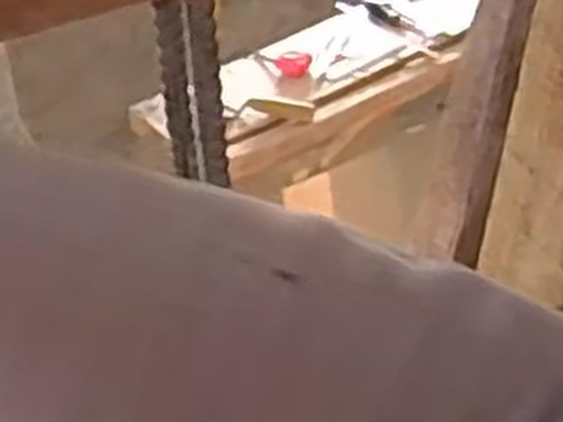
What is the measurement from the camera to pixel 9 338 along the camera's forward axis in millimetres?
202

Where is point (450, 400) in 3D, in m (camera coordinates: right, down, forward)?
(0.035, 0.040, 0.237)

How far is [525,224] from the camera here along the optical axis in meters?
0.522

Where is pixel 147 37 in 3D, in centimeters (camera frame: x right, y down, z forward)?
(-33.3, -43.3, 265.9)

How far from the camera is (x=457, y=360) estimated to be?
0.243 m

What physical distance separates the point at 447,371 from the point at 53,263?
0.294 feet

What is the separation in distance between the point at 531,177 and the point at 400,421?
295mm

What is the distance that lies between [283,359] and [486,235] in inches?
13.44

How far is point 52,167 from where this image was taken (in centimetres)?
20.3

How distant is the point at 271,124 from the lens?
6.927 ft

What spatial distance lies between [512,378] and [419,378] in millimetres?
23

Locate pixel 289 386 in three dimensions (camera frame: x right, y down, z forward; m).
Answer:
(0.001, 0.036, 0.226)

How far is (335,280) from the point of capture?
23.8 centimetres

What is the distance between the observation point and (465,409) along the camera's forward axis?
0.778 ft

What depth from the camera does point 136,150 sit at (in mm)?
2235

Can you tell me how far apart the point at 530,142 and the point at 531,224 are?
4.2 cm

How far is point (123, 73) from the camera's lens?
2682mm
